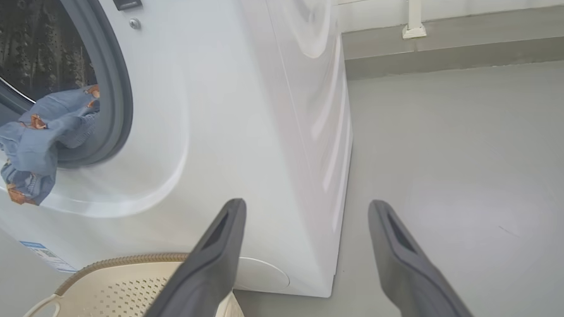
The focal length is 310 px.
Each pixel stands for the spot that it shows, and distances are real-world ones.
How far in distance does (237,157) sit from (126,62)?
0.431ft

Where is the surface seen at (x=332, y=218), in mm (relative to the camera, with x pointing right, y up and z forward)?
(81, -99, 499)

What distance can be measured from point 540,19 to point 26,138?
4.319 ft

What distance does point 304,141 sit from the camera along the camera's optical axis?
35.3cm

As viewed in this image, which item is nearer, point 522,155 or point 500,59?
point 522,155

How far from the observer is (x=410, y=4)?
1.015 m

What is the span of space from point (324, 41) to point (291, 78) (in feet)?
0.654

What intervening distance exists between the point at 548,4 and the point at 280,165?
1266 mm

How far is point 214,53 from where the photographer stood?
245 millimetres

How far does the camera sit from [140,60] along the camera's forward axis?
0.949ft

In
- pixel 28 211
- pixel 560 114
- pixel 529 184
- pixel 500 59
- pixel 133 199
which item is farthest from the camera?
pixel 500 59

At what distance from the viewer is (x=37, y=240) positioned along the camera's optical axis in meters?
0.570

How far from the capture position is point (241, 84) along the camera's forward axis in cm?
25.6

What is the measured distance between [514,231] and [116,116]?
61.9cm

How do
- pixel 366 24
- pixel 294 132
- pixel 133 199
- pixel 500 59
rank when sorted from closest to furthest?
pixel 294 132 → pixel 133 199 → pixel 500 59 → pixel 366 24

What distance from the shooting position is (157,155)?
0.364 m

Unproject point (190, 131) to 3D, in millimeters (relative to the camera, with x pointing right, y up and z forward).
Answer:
(-88, 25, 303)

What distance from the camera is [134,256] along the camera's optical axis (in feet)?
1.582

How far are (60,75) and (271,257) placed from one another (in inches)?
22.42

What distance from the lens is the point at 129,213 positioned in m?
0.428

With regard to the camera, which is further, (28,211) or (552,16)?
(552,16)

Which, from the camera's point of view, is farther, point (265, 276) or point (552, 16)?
point (552, 16)

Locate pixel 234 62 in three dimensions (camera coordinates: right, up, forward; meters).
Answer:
(-0.037, 0.073, 0.246)
